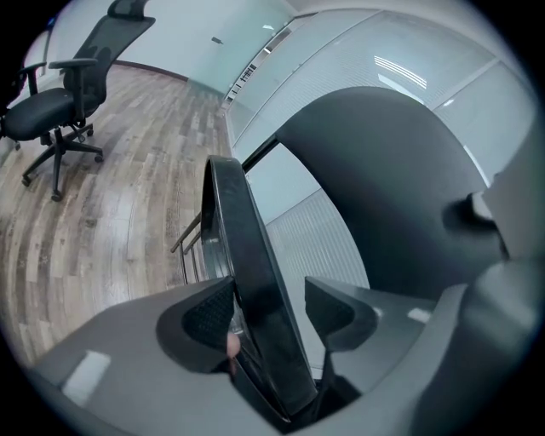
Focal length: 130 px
What's the z-distance of the spot at column 233, row 110 from the camera, in millimeters? Use a full sentence.
Answer:
The range from the camera to the spot at column 233, row 110 is 1575 mm.
What depth would a depth sensor at the camera report for the spot at column 284, row 186, in millimeters? Use a full sentence.
Answer:
The spot at column 284, row 186 sits 798 mm from the camera.
Give me the direct distance from the spot at column 289, row 230 to the spot at column 179, row 211. Measure in millimeters. Use a full sentence.
Answer:
The distance separating the spot at column 289, row 230 and the spot at column 179, row 211 is roughly 716 mm.
From this vantage point, how far off is the spot at column 234, row 146, in millimeters? Use a full sentence.
Answer:
From the lens, the spot at column 234, row 146 is about 1376 mm away.
